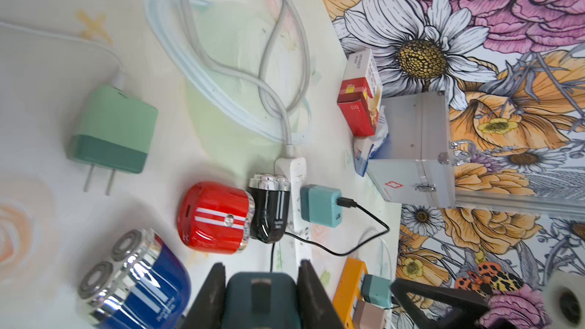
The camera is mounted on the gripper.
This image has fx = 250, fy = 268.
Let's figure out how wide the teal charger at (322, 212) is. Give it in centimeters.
Approximately 5 cm.
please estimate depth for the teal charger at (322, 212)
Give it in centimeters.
That's 30 cm.
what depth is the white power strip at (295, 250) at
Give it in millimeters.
Around 309 mm.
